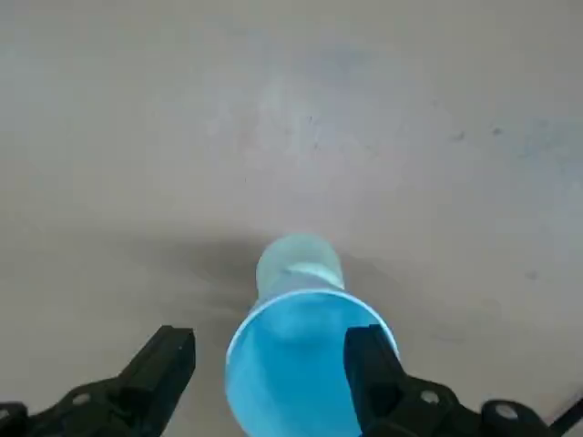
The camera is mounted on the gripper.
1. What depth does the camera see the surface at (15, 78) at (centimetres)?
28.9 cm
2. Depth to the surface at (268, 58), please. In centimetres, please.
29.5 cm
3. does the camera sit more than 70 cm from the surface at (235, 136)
No
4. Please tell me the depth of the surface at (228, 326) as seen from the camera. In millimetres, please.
315 mm
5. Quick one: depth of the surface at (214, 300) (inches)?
12.3 in
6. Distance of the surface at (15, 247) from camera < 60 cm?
Yes
